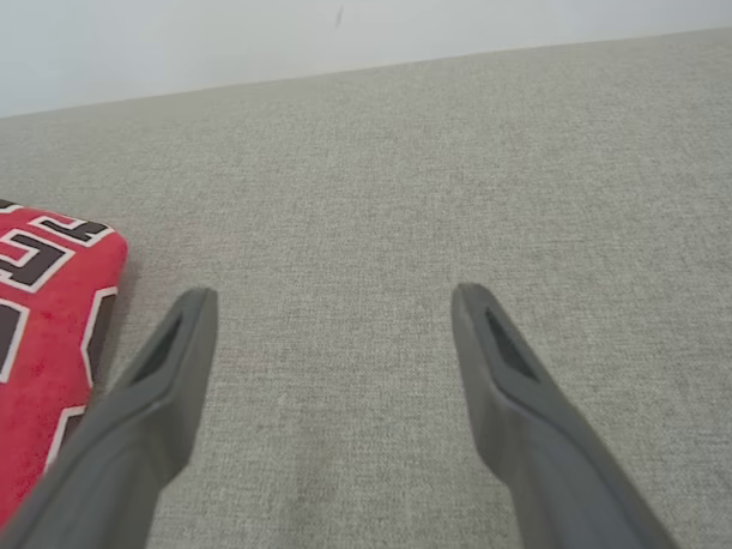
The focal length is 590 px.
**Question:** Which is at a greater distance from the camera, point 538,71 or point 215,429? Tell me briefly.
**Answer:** Checking point 538,71 against point 215,429, the farther from the camera turns out to be point 538,71.

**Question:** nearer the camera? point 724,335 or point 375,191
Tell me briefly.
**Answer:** For point 724,335 versus point 375,191, closer to the camera is point 724,335.

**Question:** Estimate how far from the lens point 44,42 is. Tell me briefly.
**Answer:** The camera sees point 44,42 at a depth of 0.622 metres.

